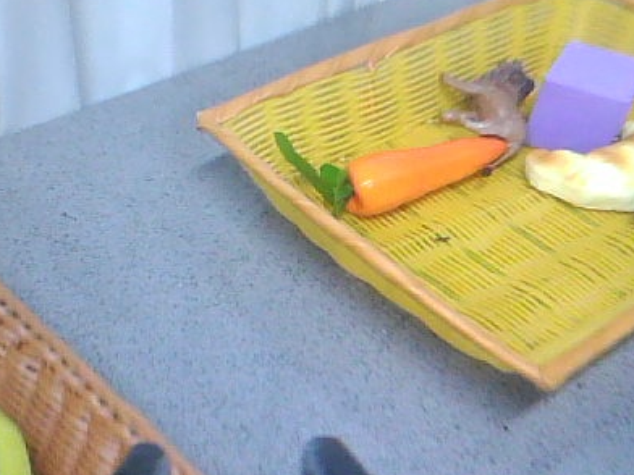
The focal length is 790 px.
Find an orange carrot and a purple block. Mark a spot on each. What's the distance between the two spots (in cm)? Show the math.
Orange carrot: pixel (392, 178), depth ≈ 52.3 cm
Purple block: pixel (592, 83), depth ≈ 56.9 cm
Difference in the image plane ≈ 16.8 cm
Depth difference = 56.9 - 52.3 = 4.6 cm
Total distance = √(difference in the image plane² + depth difference²) = √(16.8² + 4.6²) = 17.4 cm
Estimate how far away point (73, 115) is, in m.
0.63
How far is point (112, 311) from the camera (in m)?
0.49
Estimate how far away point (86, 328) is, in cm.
47.6
